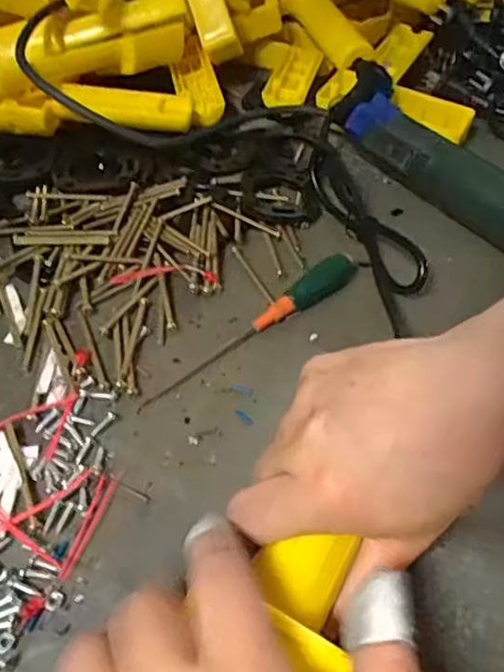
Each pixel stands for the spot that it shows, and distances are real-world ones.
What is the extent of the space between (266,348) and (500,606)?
16.2 centimetres

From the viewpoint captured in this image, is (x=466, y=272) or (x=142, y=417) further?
(x=466, y=272)

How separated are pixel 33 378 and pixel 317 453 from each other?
0.171m

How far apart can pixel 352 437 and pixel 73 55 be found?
0.380 meters

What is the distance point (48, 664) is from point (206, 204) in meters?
0.266

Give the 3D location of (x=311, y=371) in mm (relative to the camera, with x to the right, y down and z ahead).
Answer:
(24, 14, 238)

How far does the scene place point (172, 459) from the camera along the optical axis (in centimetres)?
28.0

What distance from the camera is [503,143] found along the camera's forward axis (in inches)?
18.52

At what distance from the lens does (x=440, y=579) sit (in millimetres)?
248

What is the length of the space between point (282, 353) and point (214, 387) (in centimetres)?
4.3

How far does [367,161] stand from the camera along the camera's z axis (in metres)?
0.455

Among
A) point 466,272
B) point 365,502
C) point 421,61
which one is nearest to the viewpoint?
point 365,502

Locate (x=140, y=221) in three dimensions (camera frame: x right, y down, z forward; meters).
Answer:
(-0.070, -0.071, 0.372)

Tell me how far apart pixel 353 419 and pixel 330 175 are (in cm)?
25.1

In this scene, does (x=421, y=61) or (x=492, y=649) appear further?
(x=421, y=61)

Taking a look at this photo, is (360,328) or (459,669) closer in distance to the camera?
(459,669)

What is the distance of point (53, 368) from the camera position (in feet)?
1.006

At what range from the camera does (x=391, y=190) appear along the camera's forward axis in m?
0.427

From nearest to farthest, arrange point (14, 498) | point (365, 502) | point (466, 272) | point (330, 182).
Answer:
point (365, 502)
point (14, 498)
point (466, 272)
point (330, 182)

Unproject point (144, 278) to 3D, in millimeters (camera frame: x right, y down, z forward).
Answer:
(-64, -34, 351)

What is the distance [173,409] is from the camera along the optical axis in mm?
300

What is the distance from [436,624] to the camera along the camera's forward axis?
237 millimetres

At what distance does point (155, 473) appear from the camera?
27.5 cm
